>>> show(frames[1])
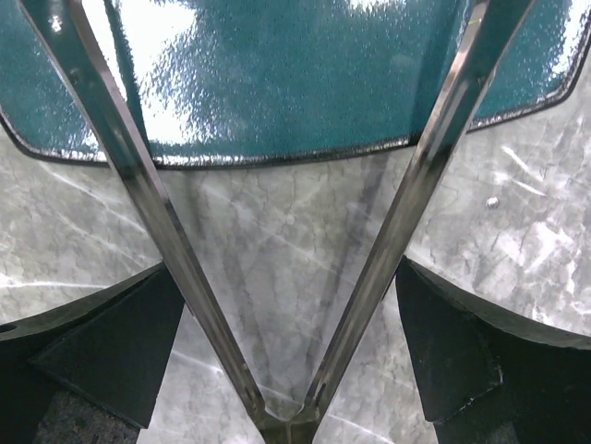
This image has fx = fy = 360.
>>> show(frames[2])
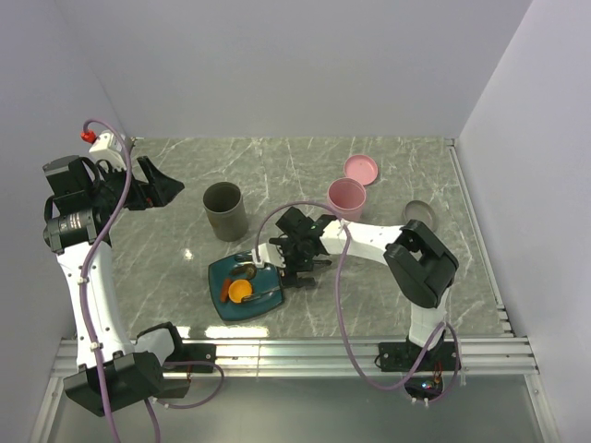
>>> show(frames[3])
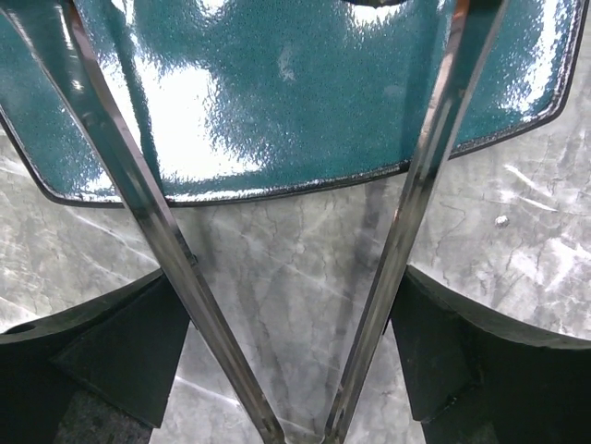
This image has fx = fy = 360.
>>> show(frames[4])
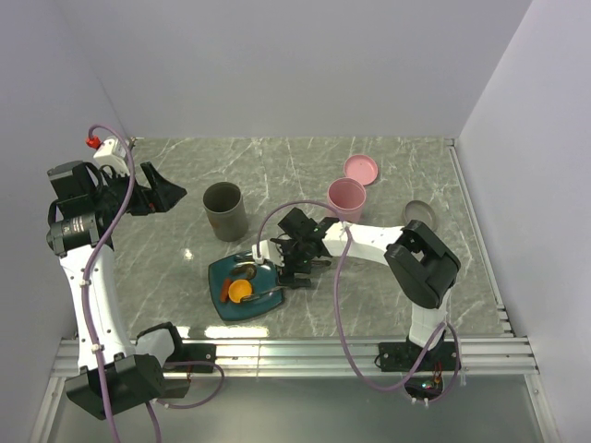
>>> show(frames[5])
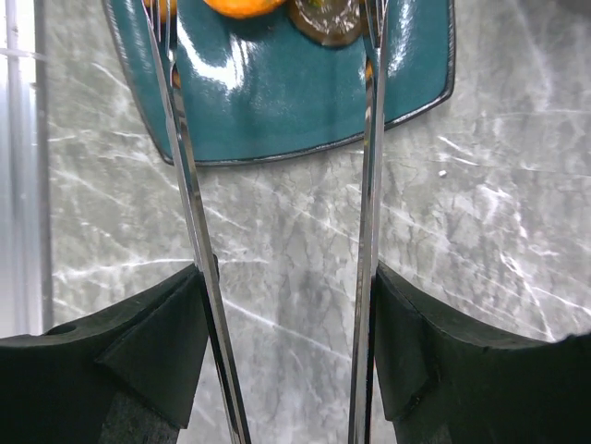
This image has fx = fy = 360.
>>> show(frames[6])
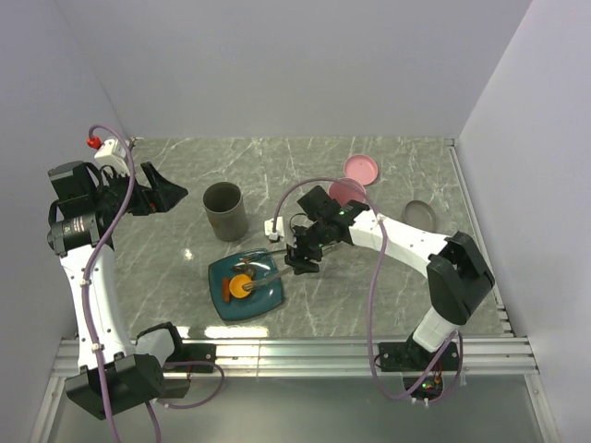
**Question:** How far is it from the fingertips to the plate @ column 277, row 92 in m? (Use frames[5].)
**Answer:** 0.111

